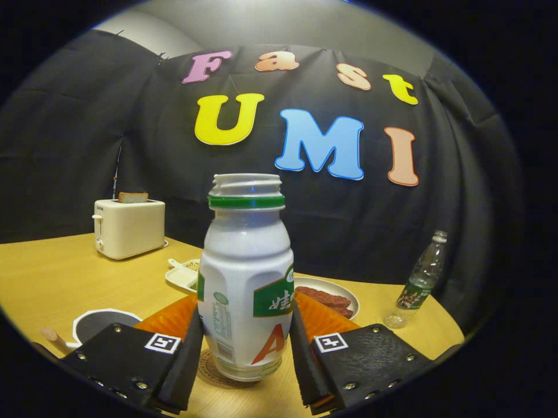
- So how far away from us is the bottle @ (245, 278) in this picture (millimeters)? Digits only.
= 79
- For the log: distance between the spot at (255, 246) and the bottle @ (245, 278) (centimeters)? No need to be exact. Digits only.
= 2
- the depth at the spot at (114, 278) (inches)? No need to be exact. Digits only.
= 10
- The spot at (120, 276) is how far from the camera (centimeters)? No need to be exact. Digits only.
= 27
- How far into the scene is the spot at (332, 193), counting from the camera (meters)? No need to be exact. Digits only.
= 0.66
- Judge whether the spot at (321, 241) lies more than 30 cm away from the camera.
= yes
